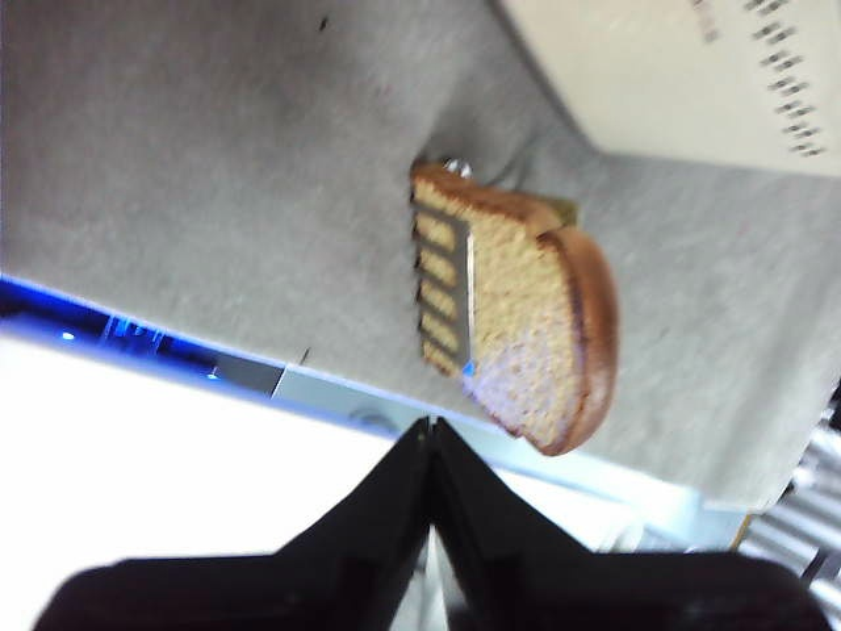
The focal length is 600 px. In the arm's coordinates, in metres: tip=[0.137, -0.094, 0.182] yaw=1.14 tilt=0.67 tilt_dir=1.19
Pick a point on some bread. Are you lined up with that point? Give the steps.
Bread: at (544, 295)
Where the gripper would land if lowered vertically: (175, 283)
Error right in the image ≈ 0.104 m
Error up in the image ≈ 0.001 m
Image right, in the arm's axes = (cos(yaw), sin(yaw)) = (cos(1.14), sin(1.14)) = (0.418, 0.909)
Image up, in the arm's axes = (-sin(yaw), cos(yaw)) = (-0.909, 0.418)
Move = error right × image right + error up × image up = 0.104 × (0.418, 0.909) + 0.001 × (-0.909, 0.418) = (0.043, 0.095) m
Goal = tip + move = (0.137, -0.094) + (0.043, 0.095) = (0.180, 0.001) m
Length of the move = √(0.043² + 0.095²) = 0.104 m
Lined up (within 0.02 m)? 0.104 ≥ 0.02, so no
